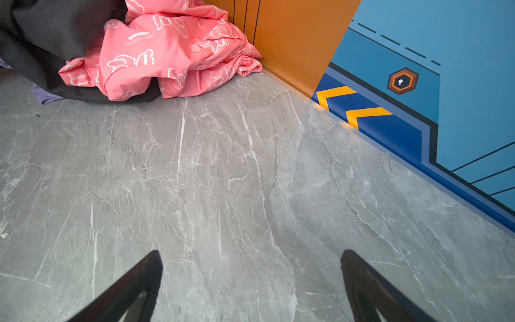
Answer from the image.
**tool tip to the pink garment at (179, 44), distance please
Use centimeters. No need to be exact.**
35

**tool tip to the dark garment at (49, 30), distance please
Use centimeters. No need to be exact.**
38

